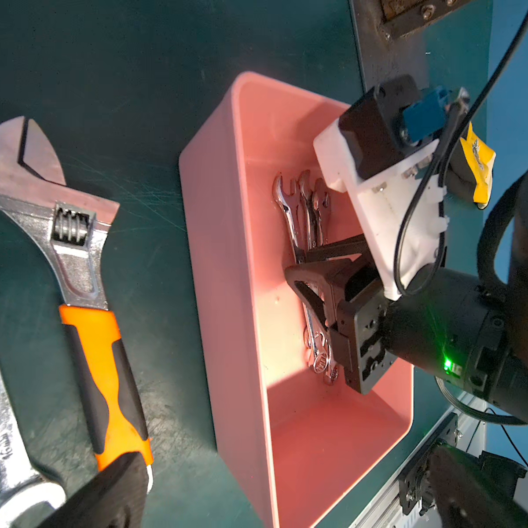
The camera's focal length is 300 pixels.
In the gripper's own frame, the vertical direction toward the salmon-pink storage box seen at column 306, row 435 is down.
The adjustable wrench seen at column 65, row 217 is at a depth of 15cm.
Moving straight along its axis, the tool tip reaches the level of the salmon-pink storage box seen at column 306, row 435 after 10cm.
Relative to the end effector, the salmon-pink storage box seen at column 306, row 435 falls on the right.
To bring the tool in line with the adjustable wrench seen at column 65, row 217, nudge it left.
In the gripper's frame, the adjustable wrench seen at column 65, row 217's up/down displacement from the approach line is 5cm up.
